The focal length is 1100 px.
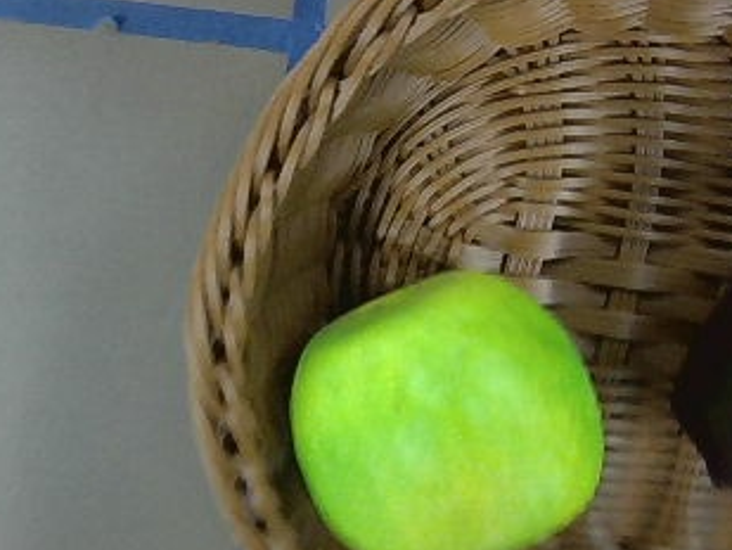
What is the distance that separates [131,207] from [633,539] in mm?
194

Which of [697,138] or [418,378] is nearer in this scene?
[418,378]

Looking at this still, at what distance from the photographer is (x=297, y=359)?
0.323 meters

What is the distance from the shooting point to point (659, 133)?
0.333 metres

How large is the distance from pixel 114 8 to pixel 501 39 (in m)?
0.117

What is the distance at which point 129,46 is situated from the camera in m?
0.332

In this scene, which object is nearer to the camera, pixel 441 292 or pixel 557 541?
pixel 441 292

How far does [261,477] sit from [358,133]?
97mm

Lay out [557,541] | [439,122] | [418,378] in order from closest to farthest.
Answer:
[418,378] < [439,122] < [557,541]

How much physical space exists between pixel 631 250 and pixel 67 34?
0.185 meters

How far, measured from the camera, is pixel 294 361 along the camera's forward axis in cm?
32.2

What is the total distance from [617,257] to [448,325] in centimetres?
7.9

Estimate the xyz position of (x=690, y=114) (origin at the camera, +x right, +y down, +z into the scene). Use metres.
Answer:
(0.097, -0.048, 0.332)

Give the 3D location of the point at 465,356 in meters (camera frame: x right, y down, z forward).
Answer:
(0.025, 0.021, 0.286)

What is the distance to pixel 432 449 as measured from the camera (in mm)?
284

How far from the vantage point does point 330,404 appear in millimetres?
291

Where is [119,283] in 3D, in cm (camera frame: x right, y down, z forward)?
(-7.9, 0.3, 35.0)

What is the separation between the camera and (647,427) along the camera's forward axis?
1.168 ft

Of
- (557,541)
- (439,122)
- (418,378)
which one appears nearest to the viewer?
(418,378)

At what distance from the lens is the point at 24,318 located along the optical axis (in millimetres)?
351

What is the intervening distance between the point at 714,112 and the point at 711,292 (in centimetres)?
5.6

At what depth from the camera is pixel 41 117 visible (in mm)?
336

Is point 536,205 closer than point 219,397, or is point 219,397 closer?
point 219,397
